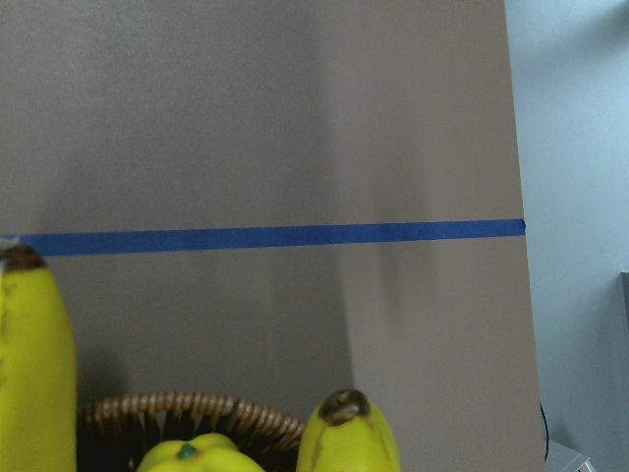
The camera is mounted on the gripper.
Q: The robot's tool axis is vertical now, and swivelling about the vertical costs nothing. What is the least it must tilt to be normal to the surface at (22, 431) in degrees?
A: 42 degrees
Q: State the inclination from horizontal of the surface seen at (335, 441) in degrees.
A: 37 degrees
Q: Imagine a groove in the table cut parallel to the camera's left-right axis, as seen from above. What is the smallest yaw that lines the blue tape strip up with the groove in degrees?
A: 3 degrees
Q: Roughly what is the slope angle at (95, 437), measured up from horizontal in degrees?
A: 42 degrees
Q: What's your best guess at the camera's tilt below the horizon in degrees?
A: 74 degrees
